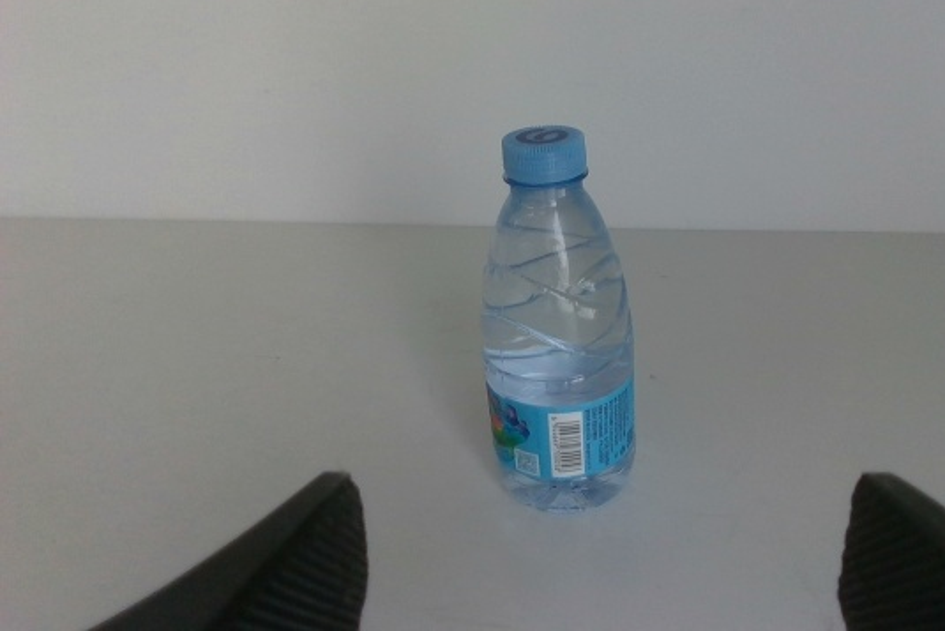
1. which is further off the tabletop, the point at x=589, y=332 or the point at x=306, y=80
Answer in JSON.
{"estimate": "point at x=306, y=80"}
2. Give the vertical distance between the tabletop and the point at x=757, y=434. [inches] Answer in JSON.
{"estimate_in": 0}
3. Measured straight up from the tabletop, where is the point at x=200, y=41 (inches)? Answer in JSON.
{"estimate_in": 6}
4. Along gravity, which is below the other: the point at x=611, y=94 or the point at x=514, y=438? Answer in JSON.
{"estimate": "point at x=514, y=438"}
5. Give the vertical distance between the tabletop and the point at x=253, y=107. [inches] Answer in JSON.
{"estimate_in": 4}
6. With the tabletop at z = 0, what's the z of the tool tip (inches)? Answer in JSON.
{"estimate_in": 6}
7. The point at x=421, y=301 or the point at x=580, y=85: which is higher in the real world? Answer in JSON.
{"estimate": "point at x=580, y=85"}
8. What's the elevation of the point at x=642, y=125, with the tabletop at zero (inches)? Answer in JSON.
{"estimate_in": 4}
